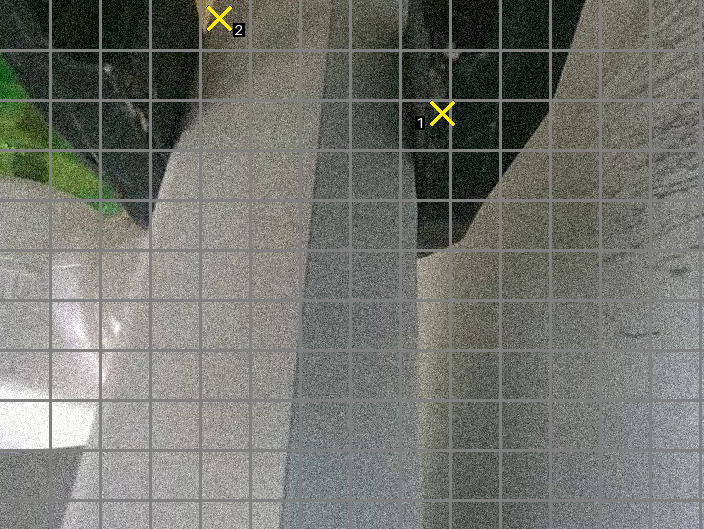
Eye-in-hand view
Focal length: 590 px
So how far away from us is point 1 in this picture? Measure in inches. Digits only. 2.4
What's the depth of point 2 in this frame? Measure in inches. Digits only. 3.1
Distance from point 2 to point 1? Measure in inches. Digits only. 1.4
